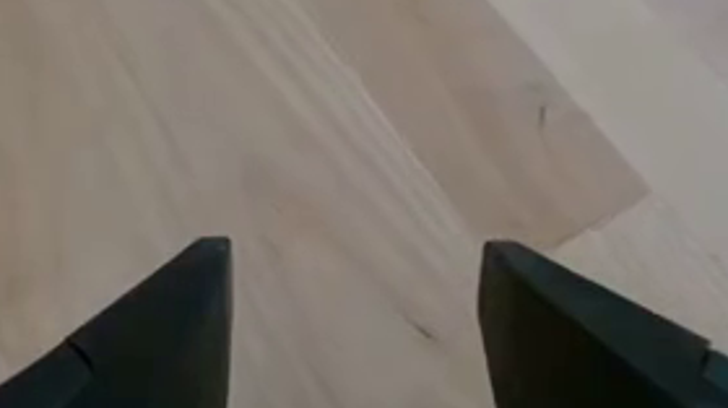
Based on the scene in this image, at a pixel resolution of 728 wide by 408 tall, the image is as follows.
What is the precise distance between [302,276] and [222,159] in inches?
1.16

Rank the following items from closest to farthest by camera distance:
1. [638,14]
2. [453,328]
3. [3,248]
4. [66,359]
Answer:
[66,359] < [3,248] < [453,328] < [638,14]

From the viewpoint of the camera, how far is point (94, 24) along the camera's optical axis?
0.18 m

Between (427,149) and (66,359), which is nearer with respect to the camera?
(66,359)

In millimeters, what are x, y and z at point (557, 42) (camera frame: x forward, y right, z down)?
(219, 49, -42)

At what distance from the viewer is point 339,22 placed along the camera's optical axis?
200 mm

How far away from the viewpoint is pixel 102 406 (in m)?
0.06

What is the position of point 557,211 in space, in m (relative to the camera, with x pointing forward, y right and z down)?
(0.193, 0.042, 0.001)

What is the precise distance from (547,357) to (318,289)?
0.266 ft

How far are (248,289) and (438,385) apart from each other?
40 millimetres

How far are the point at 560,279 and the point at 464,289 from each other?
8.1 cm

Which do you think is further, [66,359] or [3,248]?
[3,248]

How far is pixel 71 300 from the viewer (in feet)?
0.49

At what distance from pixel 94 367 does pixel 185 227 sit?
0.313ft

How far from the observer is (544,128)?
0.20 m

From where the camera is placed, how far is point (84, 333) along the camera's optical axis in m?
0.07

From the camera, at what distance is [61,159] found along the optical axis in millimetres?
161

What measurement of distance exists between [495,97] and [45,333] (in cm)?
11.5

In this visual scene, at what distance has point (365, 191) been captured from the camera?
17.9cm

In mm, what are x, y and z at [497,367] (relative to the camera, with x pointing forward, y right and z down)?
(102, 15, 19)

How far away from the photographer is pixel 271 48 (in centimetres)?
19.0

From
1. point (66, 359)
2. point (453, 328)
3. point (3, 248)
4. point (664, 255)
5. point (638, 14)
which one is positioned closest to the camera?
point (66, 359)
